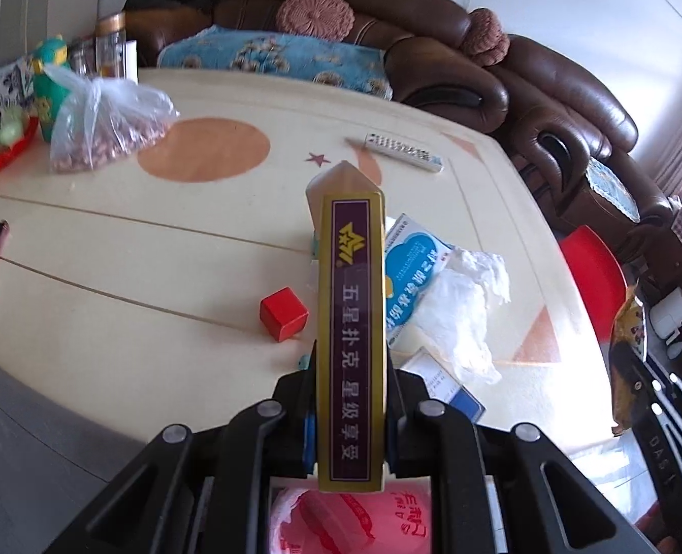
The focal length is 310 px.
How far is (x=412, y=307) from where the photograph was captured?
0.891 ft

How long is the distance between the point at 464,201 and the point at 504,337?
250 mm

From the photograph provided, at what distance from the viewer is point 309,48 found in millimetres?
997

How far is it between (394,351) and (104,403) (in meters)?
0.265

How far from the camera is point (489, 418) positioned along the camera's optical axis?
0.258 meters

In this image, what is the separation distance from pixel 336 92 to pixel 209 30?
108.2 cm

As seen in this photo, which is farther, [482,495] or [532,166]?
[532,166]

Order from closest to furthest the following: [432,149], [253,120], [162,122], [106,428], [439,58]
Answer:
[106,428] < [162,122] < [253,120] < [432,149] < [439,58]

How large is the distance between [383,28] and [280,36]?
1.838 feet

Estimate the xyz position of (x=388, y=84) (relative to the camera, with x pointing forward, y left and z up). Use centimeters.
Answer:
(99.0, -16.9, 71.0)

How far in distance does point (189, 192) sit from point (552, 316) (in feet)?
1.683

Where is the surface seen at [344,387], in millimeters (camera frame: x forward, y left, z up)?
(80, -1, -29)

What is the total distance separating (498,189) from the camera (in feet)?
1.795

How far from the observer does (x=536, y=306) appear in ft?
1.212

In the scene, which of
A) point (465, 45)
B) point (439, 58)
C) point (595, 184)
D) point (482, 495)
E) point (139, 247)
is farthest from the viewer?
point (465, 45)

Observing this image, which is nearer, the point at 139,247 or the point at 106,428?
the point at 106,428

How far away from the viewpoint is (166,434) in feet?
0.211

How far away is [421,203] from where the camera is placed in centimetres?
44.0

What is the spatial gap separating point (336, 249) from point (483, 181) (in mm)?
562

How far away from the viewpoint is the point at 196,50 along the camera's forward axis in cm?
89.3

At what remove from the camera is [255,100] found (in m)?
0.538

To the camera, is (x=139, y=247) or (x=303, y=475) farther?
(x=139, y=247)

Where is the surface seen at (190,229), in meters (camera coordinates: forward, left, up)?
(0.312, 0.165, 0.051)
